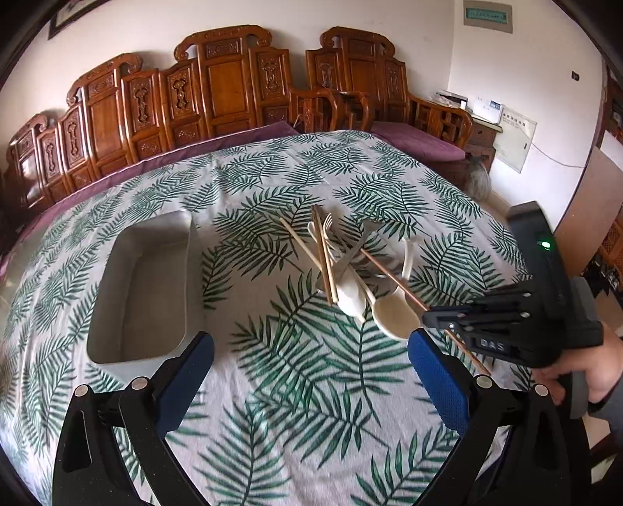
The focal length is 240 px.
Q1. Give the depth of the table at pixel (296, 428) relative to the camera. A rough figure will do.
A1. It's about 16 cm away.

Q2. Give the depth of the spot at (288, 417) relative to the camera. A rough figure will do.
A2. It's about 17 cm away.

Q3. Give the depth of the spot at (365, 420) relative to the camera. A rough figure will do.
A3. It's about 17 cm away.

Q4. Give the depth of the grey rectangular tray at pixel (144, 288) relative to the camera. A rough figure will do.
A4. It's about 26 cm away.

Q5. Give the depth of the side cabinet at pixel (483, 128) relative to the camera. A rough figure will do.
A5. It's about 108 cm away.

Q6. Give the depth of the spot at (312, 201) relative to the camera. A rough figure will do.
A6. It's about 39 cm away.

